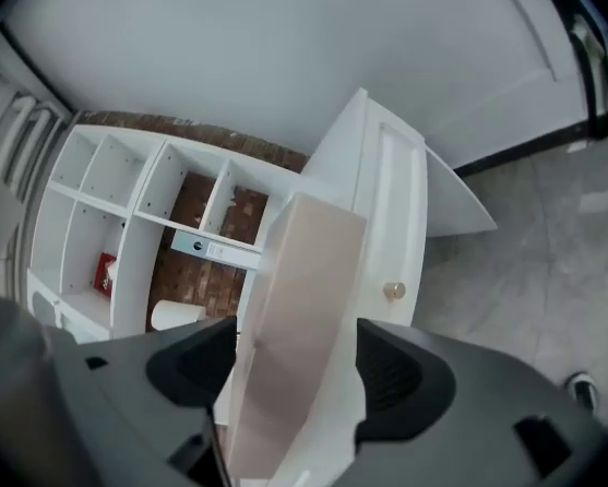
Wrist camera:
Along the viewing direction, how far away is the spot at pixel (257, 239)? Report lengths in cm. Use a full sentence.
The spot at pixel (257, 239) sits 72.0 centimeters from the camera.
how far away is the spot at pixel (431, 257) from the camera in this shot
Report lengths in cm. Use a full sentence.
The distance between the lens and the spot at pixel (431, 257) is 79.1 centimeters.
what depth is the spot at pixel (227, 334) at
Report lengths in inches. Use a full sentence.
The z-distance from the camera to the spot at pixel (227, 334) is 2.8 inches.
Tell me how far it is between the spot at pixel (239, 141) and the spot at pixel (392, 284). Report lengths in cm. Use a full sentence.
A straight line from the spot at pixel (239, 141) to the spot at pixel (392, 284) would be 98.1 centimeters long.
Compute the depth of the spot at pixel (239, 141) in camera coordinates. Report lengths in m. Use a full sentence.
The z-distance from the camera to the spot at pixel (239, 141) is 0.787 meters.
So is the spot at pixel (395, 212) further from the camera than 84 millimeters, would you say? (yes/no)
yes
